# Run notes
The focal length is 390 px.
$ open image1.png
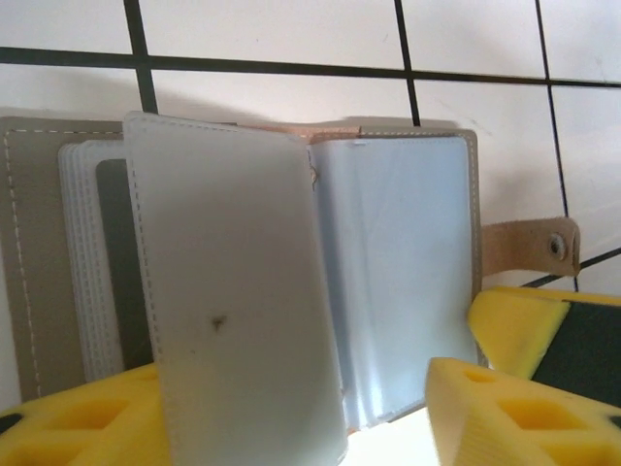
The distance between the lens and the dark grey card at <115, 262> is 0.090 metres.
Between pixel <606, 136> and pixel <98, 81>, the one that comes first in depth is pixel <98, 81>.
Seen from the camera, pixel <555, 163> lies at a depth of 0.199 metres.
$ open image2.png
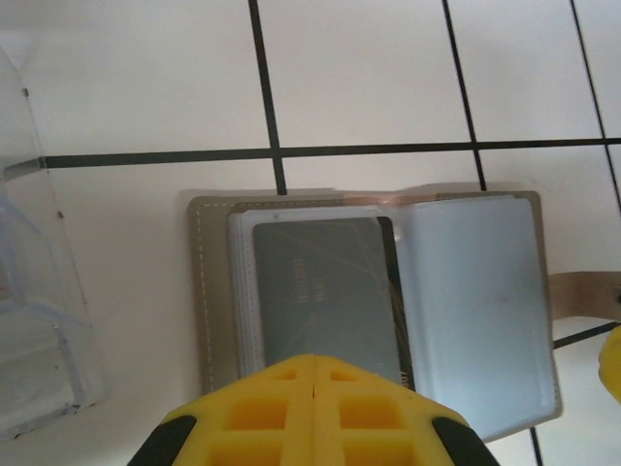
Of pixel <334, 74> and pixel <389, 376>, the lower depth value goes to pixel <389, 376>.
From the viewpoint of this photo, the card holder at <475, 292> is 0.157 metres away.
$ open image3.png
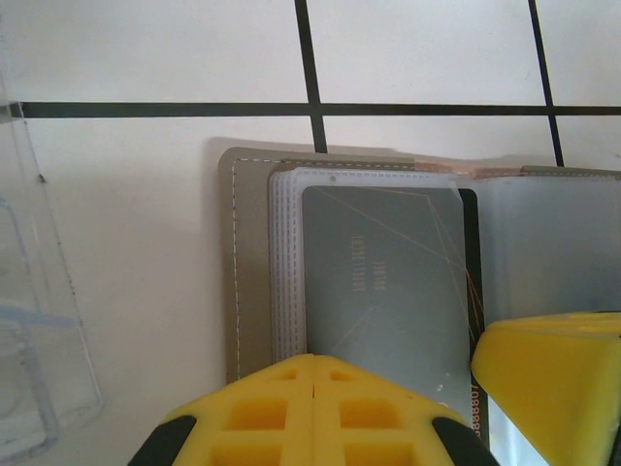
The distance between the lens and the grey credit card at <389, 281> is 0.105 metres.
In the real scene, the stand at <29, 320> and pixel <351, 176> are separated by 0.085 metres, point to point.
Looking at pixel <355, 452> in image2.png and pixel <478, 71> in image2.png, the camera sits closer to pixel <355, 452> in image2.png.
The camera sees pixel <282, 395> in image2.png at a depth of 0.072 metres.
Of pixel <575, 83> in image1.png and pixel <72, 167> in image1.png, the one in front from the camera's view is pixel <72, 167> in image1.png.
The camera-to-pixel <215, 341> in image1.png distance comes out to 0.071 metres.
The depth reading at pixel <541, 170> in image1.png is 0.193 metres.
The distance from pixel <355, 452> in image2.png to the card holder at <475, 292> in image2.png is 0.118 metres.
